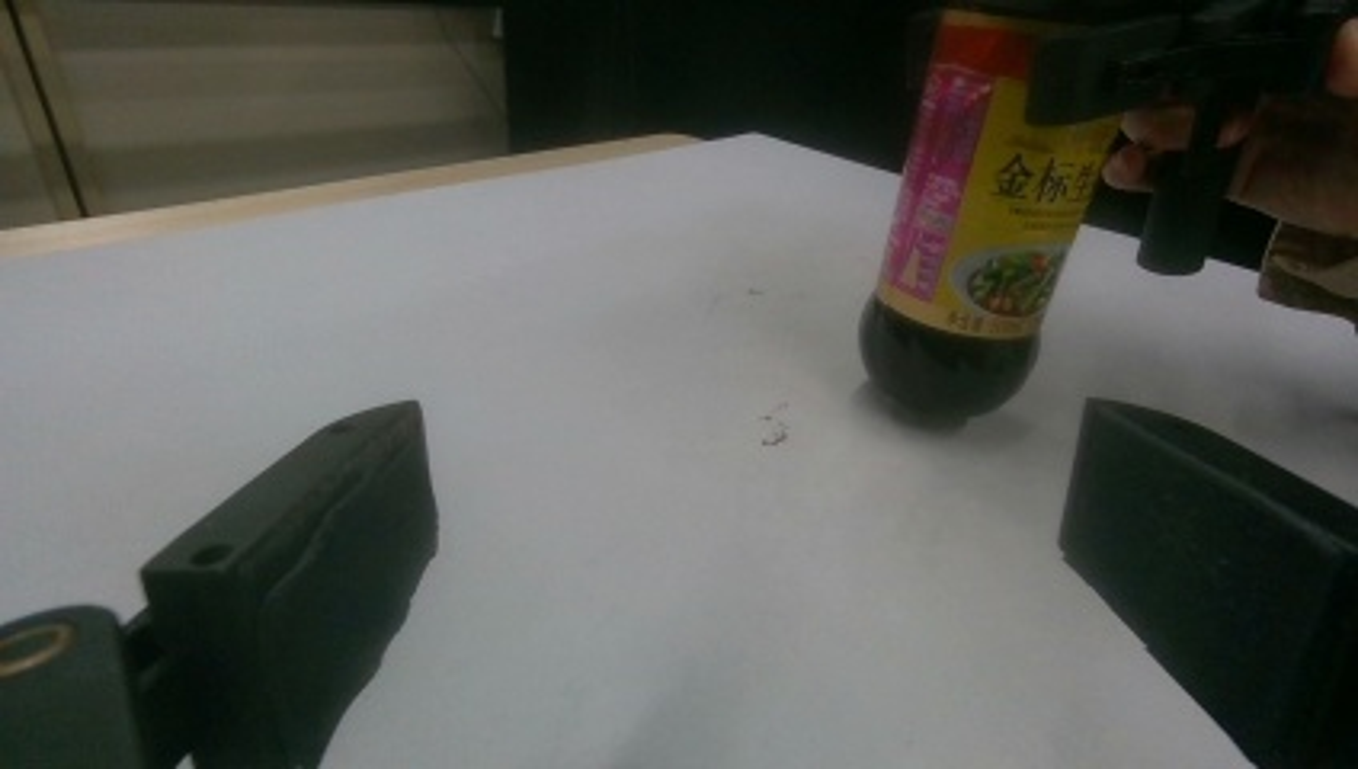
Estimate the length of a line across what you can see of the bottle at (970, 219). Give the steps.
True size ≈ 5.7 cm
Edges: (898, 200), (1069, 245)
Size in pixels = √((1069 - 898)² + (245 - 200)²) = 177 px
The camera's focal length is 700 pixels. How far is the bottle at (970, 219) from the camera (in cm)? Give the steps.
Distance from the camera = focal length · true size / size in pixels = 700 · 5.7 / 177 = 22.5 cm
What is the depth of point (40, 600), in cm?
16.5
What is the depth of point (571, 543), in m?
0.201
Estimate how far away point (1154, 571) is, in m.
0.074
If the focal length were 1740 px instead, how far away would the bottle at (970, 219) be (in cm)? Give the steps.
Distance from the camera = focal length · true size / size in pixels = 1740 · 5.7 / 177 = 56.0 cm
